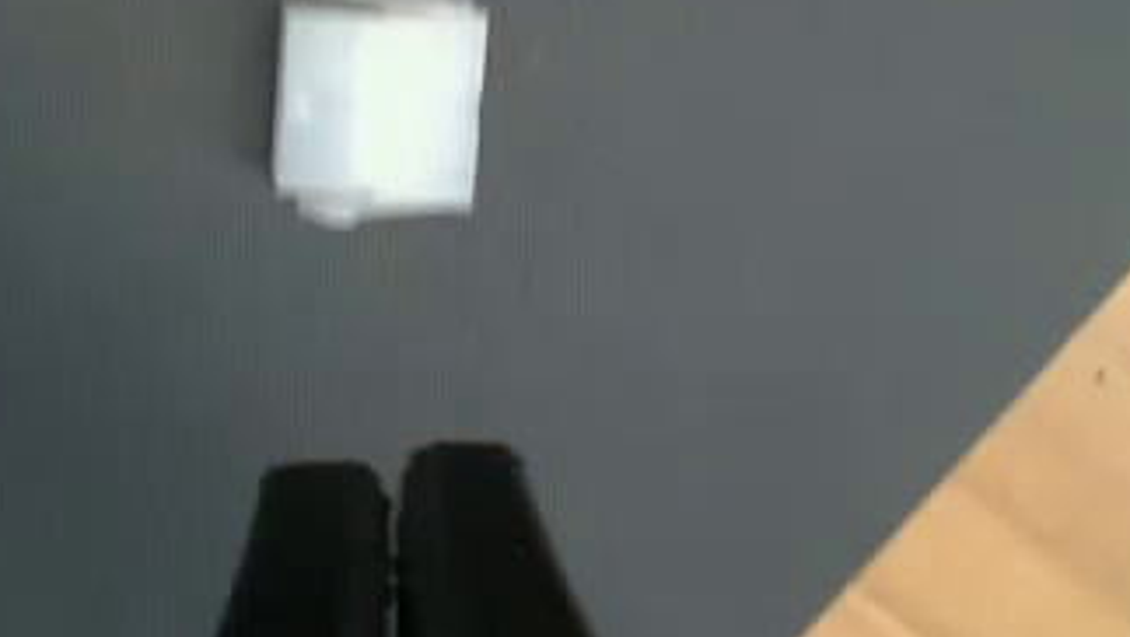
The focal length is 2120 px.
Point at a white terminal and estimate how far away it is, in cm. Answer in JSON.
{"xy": [376, 138], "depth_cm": 25.3}
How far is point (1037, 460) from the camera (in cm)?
28.7
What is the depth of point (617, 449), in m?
0.278
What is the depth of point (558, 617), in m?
0.147
